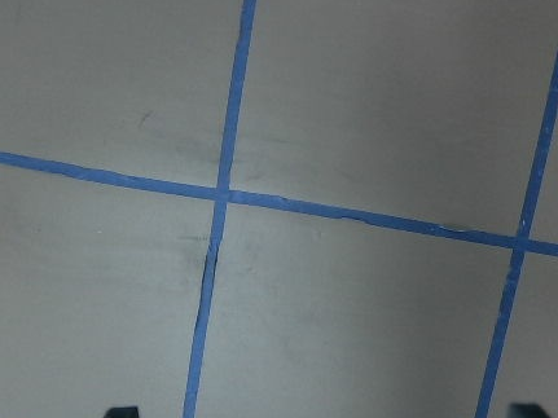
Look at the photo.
What is the Euclidean distance between the spot at pixel (484, 329) and the spot at pixel (504, 353), in millimetres? Leave out the unit.
Answer: 26
How much distance separates the camera from the spot at pixel (156, 17), in millimetres? Leave out the unit.
Answer: 463
I'd like the distance from the camera to the spot at pixel (484, 329). (Unit: millimetres) Leave out the unit.
Answer: 487
how far away is the spot at pixel (431, 29) from the camera in this shot
(Unit: millimetres) Leave out the unit.
Answer: 453
What's the 3D distance the spot at pixel (431, 29) to the spot at pixel (156, 17), in millimetres? Leave out the unit.
Answer: 212
Using depth, how far is the spot at pixel (328, 378) from the spot at pixel (453, 187), in millimetres? Leave out the unit.
Answer: 188
Please report the distance between the lens and the spot at pixel (504, 353). (Unit: millimetres) Leave out the unit.
Answer: 489
